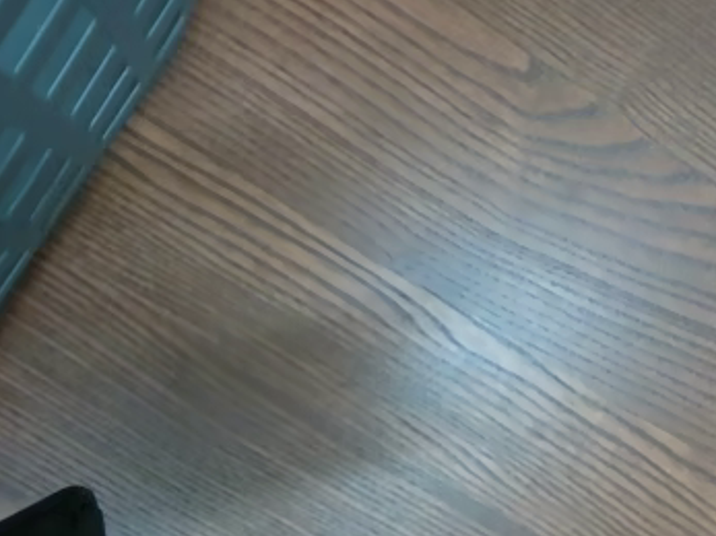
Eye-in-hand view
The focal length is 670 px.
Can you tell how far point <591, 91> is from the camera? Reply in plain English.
The camera is 31.4 centimeters from point <591, 91>.
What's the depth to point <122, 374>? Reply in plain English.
Maybe 30.0 centimeters.
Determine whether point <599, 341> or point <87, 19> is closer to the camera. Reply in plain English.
Pretty sure it's point <87, 19>.
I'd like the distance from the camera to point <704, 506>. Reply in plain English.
Depth: 30.7 centimeters.
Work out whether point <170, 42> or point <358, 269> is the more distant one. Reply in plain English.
Point <358, 269> is the farther one.
